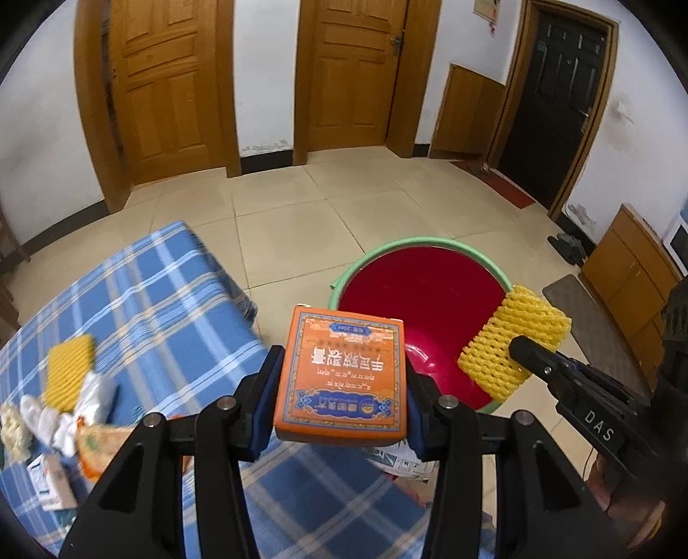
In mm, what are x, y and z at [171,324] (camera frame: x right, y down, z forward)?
(-165, 39, 218)

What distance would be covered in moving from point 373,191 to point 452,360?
1.256m

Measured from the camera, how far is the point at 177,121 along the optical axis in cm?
124.7

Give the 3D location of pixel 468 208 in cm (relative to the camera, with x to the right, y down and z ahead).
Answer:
(81.5, -48.4, 150.5)

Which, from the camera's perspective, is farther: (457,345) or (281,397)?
(457,345)

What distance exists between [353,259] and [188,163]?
1.408 metres

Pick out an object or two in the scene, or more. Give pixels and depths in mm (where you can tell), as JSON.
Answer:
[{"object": "tiled floor", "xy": [301, 202], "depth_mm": 1345}, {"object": "blue plaid cloth", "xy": [142, 310], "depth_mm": 223}, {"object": "orange box", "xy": [342, 372], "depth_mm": 86}, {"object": "small white carton", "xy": [52, 482]}]

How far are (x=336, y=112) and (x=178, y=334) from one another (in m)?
1.966

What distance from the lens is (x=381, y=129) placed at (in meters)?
1.938

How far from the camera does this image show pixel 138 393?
0.167m

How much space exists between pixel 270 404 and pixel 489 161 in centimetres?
281.5

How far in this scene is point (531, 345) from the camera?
0.464 ft

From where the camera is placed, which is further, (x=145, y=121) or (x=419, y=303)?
(x=145, y=121)

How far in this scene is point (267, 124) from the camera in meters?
1.354

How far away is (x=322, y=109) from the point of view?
1.598m

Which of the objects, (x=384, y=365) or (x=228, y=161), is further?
(x=228, y=161)

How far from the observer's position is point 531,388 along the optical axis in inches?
29.45

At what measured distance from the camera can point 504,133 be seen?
1.885 m
